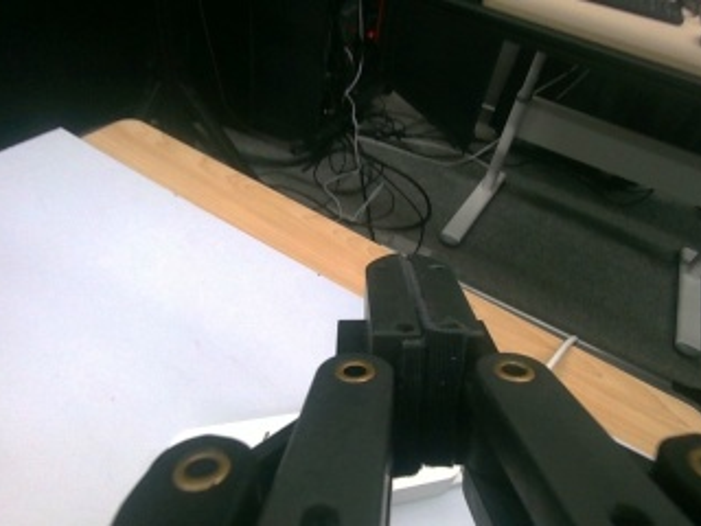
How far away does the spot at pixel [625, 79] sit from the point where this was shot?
90.3 cm
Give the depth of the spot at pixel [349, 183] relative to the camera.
178.5 cm
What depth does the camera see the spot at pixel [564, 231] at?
173.5 cm
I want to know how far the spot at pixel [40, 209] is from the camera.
50.3 cm
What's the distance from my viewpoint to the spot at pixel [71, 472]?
32.9 cm
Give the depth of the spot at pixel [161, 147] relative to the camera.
64.0 cm
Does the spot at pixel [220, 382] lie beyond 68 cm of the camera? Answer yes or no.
no
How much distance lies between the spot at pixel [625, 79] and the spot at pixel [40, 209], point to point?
98.8 cm
